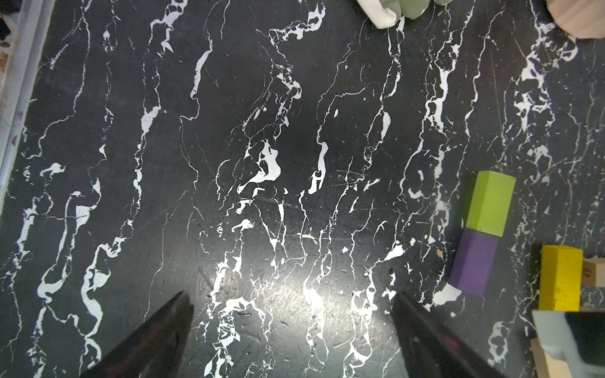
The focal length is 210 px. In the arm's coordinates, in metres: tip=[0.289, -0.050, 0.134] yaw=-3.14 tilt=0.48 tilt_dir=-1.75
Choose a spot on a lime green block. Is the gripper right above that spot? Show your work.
Lime green block: at (489, 207)
Where the gripper would land: (285, 237)
Error right in the image ≈ 0.210 m
Error up in the image ≈ 0.029 m
Image right, in the arm's axes = (cos(yaw), sin(yaw)) = (cos(-3.14), sin(-3.14)) = (-1.000, -0.002)
Image up, in the arm's axes = (-sin(yaw), cos(yaw)) = (0.002, -1.000)
Move = error right · image right + error up · image up = 0.210 · (-1.000, -0.002) + 0.029 · (0.002, -1.000) = (-0.210, -0.029) m
New position = tip + move = (0.289, -0.050) + (-0.210, -0.029) = (0.079, -0.079) m
Length of the move = √((-0.210)² + (-0.029)²) = 0.212 m
Lined up (within 0.02 m)? 0.212 ≥ 0.02, so no
